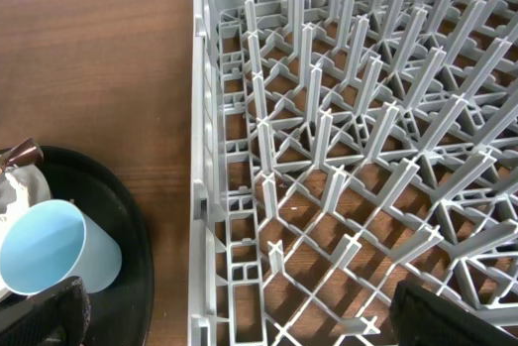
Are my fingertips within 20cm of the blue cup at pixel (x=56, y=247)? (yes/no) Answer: No
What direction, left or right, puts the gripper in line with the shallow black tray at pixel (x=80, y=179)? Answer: Left
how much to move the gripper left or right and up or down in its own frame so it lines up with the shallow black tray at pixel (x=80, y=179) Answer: Left 7.4in and down 3.5in
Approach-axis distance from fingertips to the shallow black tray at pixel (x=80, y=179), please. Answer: Around 10.7in
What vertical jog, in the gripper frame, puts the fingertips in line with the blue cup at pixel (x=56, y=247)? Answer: Down 4.6in
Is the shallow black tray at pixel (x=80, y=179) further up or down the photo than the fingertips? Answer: Up
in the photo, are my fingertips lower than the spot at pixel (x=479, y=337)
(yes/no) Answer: No
